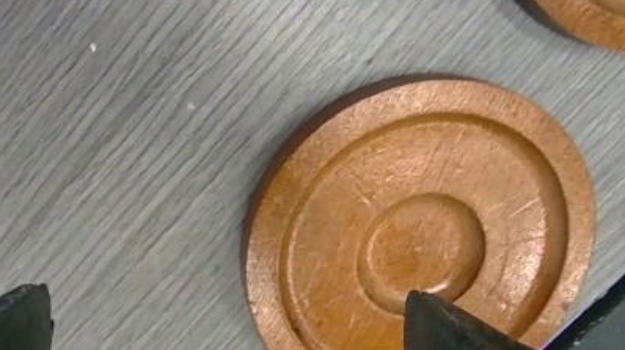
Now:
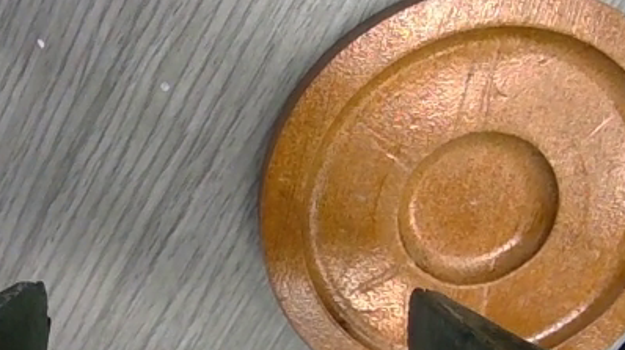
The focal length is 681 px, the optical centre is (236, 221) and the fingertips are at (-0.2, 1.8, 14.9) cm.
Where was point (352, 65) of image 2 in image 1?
[352, 121]
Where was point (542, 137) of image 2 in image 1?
[482, 206]
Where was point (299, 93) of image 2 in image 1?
[304, 135]
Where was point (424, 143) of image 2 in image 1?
[392, 194]
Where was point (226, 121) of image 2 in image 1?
[235, 145]
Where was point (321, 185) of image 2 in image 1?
[304, 213]
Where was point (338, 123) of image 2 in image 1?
[330, 165]
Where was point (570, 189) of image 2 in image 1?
[494, 251]
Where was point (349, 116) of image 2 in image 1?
[339, 162]
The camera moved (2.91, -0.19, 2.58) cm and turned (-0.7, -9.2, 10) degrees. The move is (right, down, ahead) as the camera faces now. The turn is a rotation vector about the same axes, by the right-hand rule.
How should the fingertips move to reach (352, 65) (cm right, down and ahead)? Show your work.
In image 1: (352, 121)
Lens distortion: small
Without the rotation = (352, 121) rotated by (0.7, 9.2, -10) degrees = (447, 79)
Shift in x = 447 - 352 = 95 px
Pixels from centre = 447 - 236 = 211 px
Depth = (focal length · move right - pixels from centre · move ahead) / shift = (681 · 2.91 - 211 · 2.58) / 95 = (1981.71 - 544.38) / 95 = 1437.33 / 95 = 15.1 cm
Right of the camera = (x - centre x) · depth / focal length = (352 - 236) · 15.1 / 681 = 2.6 cm
Down from the camera = (y - centre y) · depth / focal length = (65 - 221) · 15.1 / 681 = -3.5 cm
Offset = (right, down, depth) - fingertips = (2.6, -3.5, 15.1) - (-0.2, 1.8, 14.9) = (2.8, -5.3, 0.2) cm
Between the fingers? no
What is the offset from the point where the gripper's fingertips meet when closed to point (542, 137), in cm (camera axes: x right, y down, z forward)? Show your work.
In image 1: (482, 206)
Lens distortion: small
Without the rotation = (482, 206) rotated by (0.7, 9.2, -10) degrees = (606, 141)
Shift in x = 606 - 542 = 64 px
Pixels from centre = 606 - 236 = 370 px
Depth = (focal length · move right - pixels from centre · move ahead) / shift = (681 · 2.91 - 370 · 2.58) / 64 = (1981.71 - 954.6) / 64 = 1027.11 / 64 = 16.0 cm
Right of the camera = (x - centre x) · depth / focal length = (542 - 236) · 16.0 / 681 = 7.2 cm
Down from the camera = (y - centre y) · depth / focal length = (137 - 221) · 16.0 / 681 = -2.0 cm
Offset = (right, down, depth) - fingertips = (7.2, -2.0, 16.0) - (-0.2, 1.8, 14.9) = (7.4, -3.8, 1.1) cm
Between the fingers? no
